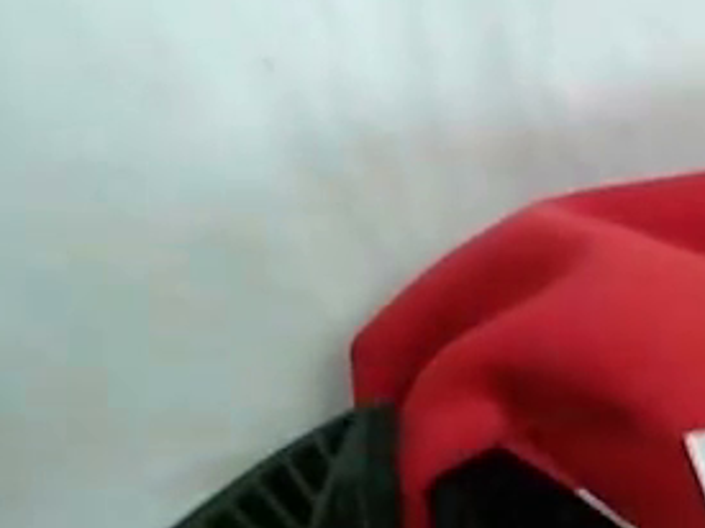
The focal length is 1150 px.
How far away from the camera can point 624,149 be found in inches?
5.18

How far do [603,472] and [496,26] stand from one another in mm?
53

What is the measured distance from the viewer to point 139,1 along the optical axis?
0.14 meters

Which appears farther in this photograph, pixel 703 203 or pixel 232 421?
pixel 232 421

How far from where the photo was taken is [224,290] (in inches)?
5.74

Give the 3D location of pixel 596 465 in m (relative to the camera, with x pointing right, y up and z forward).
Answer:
(0.028, -0.023, 0.132)

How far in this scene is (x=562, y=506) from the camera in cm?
11.5

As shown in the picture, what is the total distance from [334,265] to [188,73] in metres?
0.03

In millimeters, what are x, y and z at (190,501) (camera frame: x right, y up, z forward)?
(-21, -31, 155)

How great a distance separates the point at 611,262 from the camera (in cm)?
12.4

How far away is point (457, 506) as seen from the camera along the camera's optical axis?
120 mm

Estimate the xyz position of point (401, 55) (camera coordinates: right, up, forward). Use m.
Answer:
(0.006, 0.024, 0.133)

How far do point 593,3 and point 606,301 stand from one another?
0.109ft

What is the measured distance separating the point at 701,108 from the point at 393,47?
0.117 ft

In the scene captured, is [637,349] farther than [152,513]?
No

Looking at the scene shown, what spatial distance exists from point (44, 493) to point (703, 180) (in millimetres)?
95

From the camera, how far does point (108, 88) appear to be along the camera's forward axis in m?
0.14

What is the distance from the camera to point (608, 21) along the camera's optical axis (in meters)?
0.13

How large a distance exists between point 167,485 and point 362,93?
0.06 meters

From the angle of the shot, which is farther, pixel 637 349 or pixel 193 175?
pixel 193 175

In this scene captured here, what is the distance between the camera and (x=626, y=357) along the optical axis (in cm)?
12.2
